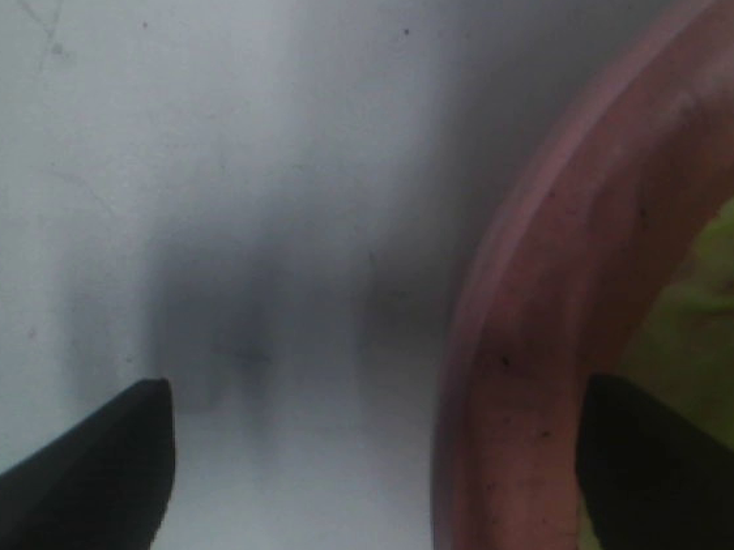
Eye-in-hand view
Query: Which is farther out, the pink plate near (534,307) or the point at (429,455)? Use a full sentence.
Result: Comparing how far the pink plate near (534,307) and the point at (429,455) are from the camera, the farther is the point at (429,455).
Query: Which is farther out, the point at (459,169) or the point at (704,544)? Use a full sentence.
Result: Comparing how far the point at (459,169) and the point at (704,544) are from the camera, the farther is the point at (459,169).
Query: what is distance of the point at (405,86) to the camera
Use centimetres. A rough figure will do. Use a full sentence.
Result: Along the camera's viewing axis, the point at (405,86) is 13 cm out.
